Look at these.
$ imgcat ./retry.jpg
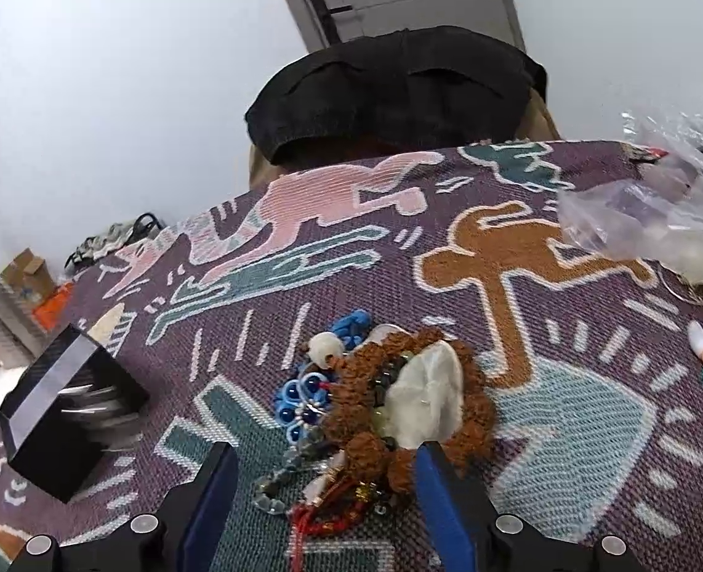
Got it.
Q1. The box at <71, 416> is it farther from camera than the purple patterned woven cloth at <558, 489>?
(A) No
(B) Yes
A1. (B)

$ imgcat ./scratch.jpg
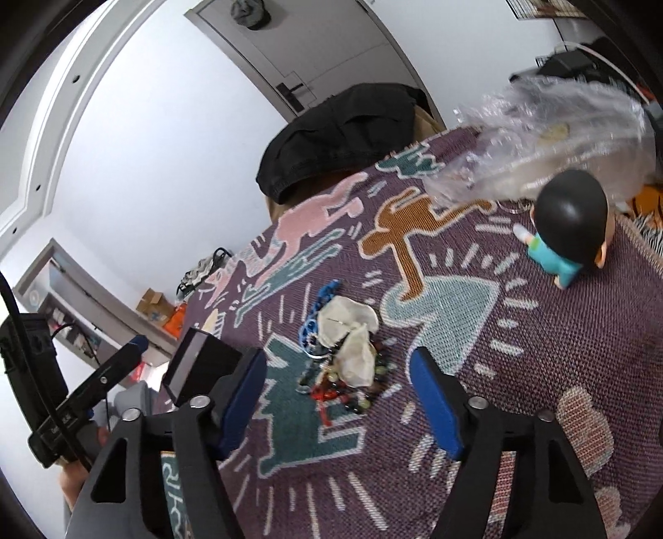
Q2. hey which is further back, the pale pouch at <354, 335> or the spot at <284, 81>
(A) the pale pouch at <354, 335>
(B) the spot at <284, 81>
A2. (B)

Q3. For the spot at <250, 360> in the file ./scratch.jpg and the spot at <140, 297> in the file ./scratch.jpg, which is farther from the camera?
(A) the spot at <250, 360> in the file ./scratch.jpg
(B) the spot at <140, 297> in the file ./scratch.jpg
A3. (B)

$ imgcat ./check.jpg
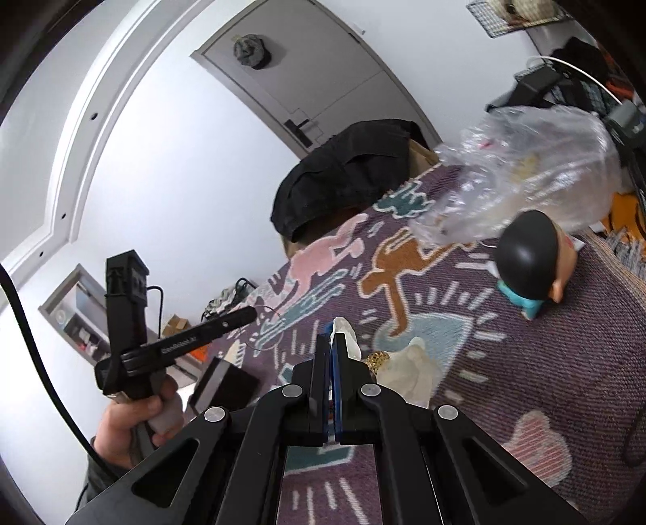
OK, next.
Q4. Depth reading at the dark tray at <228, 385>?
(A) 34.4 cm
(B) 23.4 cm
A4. (A)

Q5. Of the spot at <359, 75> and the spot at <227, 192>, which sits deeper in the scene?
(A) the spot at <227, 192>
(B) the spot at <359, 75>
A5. (A)

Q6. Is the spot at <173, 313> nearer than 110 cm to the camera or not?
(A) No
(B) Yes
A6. (A)

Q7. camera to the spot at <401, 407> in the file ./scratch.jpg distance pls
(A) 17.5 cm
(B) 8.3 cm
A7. (A)

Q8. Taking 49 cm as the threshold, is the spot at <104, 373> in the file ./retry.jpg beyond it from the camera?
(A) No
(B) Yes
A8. (A)

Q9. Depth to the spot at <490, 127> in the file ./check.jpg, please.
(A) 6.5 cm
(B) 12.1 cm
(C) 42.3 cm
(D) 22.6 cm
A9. (D)

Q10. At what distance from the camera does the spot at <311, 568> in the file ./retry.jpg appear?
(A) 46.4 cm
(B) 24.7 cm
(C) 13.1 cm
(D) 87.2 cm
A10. (C)

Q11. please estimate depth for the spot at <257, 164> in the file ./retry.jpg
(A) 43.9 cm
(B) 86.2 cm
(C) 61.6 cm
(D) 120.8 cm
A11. (C)

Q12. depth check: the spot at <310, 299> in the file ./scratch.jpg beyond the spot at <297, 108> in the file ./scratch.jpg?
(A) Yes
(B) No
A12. (B)

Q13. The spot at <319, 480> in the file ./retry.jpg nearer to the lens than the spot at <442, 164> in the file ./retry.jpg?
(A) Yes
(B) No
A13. (A)

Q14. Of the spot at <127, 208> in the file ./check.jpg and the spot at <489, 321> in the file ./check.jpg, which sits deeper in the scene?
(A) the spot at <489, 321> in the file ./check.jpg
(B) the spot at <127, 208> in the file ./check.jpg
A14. (B)

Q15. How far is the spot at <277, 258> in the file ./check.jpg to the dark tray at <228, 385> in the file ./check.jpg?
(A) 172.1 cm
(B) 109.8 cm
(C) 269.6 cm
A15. (A)

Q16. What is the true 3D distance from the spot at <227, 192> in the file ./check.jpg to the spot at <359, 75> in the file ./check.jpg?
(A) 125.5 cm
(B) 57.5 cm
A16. (A)

